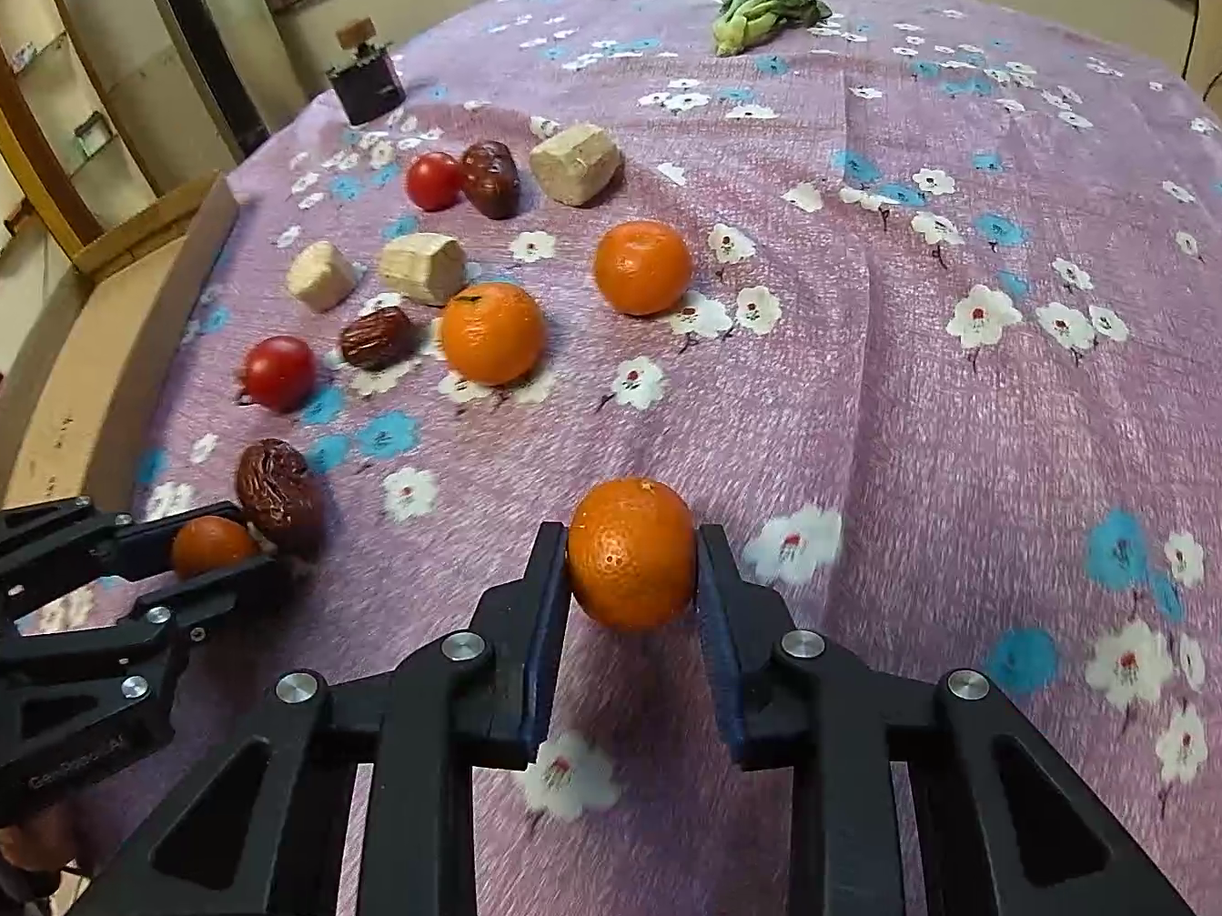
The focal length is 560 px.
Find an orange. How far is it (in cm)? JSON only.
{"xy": [630, 538], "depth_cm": 10.9}
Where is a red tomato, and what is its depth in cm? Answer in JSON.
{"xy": [432, 181], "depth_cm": 26.0}
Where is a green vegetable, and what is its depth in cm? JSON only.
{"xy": [751, 13], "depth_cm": 34.9}
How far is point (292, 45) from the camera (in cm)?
157.1
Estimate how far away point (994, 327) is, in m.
0.156
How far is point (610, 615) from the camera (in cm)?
11.0
